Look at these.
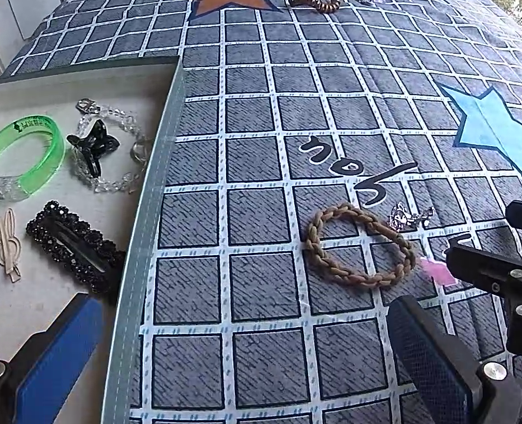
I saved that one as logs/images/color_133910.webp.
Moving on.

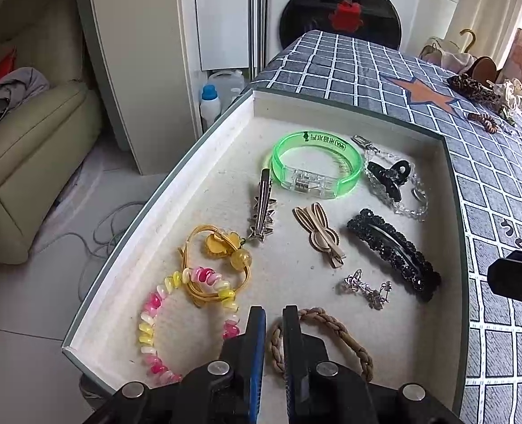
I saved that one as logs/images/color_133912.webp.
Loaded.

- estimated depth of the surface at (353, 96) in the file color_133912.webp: 35 centimeters.
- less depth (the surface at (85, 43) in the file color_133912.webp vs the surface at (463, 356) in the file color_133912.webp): The surface at (463, 356) in the file color_133912.webp.
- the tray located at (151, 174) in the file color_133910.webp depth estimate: 17 centimeters.
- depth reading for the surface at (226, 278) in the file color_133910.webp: 18 centimeters.
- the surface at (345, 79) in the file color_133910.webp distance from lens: 27 centimeters.
